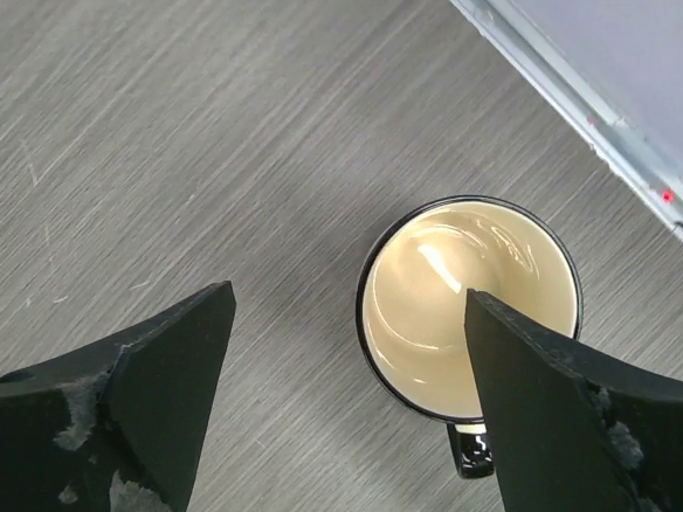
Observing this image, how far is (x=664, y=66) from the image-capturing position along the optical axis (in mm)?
231

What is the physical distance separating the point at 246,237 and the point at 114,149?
0.092m

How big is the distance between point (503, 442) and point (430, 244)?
154mm

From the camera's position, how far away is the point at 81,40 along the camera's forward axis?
0.865ft

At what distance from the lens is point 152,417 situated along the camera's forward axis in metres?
0.094

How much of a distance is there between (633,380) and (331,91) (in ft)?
0.734

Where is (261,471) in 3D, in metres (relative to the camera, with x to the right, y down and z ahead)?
(-0.047, 0.126, 0.271)

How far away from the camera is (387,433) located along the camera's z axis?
26.7cm

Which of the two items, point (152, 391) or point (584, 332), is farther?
point (584, 332)

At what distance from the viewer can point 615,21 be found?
234 millimetres

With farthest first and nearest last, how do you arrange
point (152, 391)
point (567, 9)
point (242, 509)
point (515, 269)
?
1. point (242, 509)
2. point (567, 9)
3. point (515, 269)
4. point (152, 391)

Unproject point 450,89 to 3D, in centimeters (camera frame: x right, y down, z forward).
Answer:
(6.2, -9.5, 25.7)

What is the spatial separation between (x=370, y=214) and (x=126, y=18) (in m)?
0.180

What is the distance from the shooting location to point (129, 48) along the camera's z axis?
0.862 ft

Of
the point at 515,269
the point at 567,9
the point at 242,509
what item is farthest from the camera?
the point at 242,509

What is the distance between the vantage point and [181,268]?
0.876ft

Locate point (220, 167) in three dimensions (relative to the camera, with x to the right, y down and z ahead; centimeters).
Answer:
(-6.9, -5.1, 26.4)

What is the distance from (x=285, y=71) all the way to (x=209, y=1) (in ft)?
0.196

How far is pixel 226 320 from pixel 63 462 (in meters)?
0.081

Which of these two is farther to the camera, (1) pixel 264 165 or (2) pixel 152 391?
(1) pixel 264 165

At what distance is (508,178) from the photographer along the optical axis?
0.258m

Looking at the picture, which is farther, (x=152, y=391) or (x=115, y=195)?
(x=115, y=195)

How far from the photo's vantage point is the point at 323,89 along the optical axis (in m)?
0.259
